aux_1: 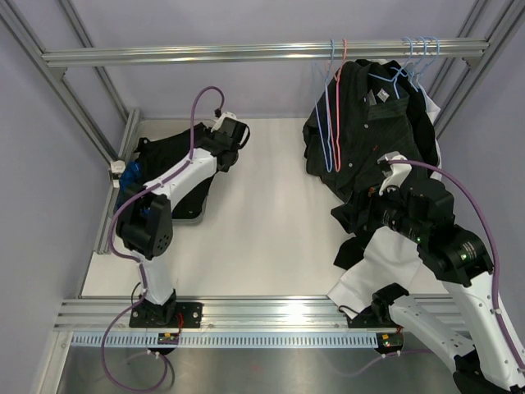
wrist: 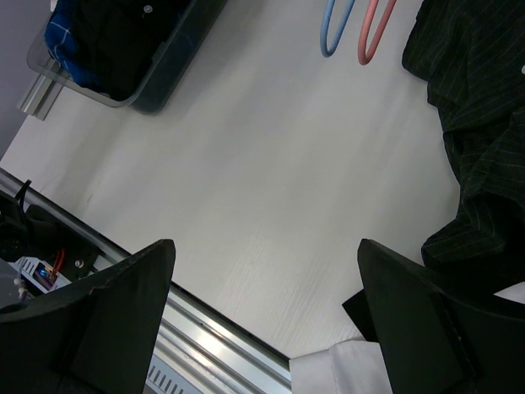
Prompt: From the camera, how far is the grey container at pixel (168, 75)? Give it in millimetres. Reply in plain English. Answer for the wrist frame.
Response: The grey container at pixel (168, 75) lies at roughly 563 mm from the camera.

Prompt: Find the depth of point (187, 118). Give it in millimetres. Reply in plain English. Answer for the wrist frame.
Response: From where the picture was taken, point (187, 118) is about 575 mm away.

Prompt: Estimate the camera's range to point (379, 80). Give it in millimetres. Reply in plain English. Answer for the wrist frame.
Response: Judging by eye, point (379, 80) is 476 mm from the camera.

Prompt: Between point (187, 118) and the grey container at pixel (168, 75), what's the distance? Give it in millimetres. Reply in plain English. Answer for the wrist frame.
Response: A string stretched from point (187, 118) to the grey container at pixel (168, 75) would measure 76 mm.

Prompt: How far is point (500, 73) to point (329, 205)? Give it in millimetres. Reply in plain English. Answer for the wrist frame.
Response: The distance of point (500, 73) from point (329, 205) is about 241 mm.

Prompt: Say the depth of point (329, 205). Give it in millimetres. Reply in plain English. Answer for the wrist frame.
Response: In camera coordinates, point (329, 205) has a depth of 454 mm.

